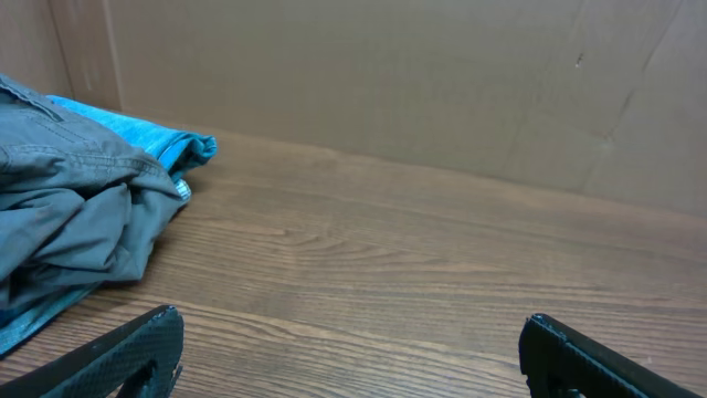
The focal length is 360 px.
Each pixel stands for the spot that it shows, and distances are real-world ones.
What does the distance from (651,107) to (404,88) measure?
1.275 feet

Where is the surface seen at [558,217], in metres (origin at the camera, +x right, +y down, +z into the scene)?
(0.287, 0.024, 0.502)

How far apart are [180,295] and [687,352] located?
1.482 ft

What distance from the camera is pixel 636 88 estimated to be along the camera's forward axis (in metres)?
0.55

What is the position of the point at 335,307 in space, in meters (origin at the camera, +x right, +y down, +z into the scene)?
(-0.017, 0.094, 0.313)

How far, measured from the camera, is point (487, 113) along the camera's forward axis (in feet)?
1.92

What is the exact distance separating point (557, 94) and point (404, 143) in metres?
0.25

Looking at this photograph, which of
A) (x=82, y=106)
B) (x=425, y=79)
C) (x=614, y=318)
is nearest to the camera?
(x=614, y=318)

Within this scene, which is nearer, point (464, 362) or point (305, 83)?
point (464, 362)

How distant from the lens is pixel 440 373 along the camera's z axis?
272 mm

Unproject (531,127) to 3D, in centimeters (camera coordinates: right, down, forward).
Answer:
(29.3, -12.0, 59.1)

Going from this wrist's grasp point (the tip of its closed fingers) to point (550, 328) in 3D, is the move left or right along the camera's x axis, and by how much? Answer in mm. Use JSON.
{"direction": "right", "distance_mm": 47}

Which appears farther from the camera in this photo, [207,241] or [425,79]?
[425,79]

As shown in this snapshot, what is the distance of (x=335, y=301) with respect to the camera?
0.32 m

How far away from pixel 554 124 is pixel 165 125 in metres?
0.66

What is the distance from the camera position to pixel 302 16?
1.774 ft

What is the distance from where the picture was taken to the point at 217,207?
0.42 meters

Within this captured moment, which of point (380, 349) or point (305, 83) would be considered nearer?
point (380, 349)

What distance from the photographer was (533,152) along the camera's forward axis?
610mm

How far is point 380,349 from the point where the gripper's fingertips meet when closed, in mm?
207

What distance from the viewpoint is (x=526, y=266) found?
396 mm

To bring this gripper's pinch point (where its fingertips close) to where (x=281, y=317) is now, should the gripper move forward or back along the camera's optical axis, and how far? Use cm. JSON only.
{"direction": "forward", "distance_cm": 20.2}

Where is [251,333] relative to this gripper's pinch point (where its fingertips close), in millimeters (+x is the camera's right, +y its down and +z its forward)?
(-80, 71, 186)

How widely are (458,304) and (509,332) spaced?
48mm

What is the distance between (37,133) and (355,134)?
0.43 meters

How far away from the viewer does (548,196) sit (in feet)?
1.81

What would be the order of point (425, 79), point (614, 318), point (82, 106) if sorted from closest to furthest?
1. point (614, 318)
2. point (82, 106)
3. point (425, 79)
